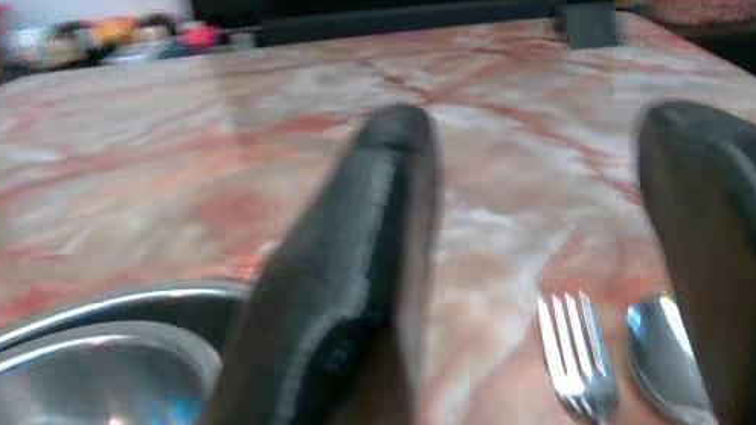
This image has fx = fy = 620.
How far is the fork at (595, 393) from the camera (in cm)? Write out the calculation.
Physical span ~ 2.1 cm
Edge pixels: (562, 403), (617, 388)
Span in pixels = sqrt((617 - 562)**2 + (403 - 388)**2) = 57 px
Distance from the camera = focal length * physical span / span in pixels = 620 * 2.1 / 57 = 22.8 cm
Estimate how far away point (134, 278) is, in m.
0.324
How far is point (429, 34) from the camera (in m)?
0.857
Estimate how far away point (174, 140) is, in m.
0.529
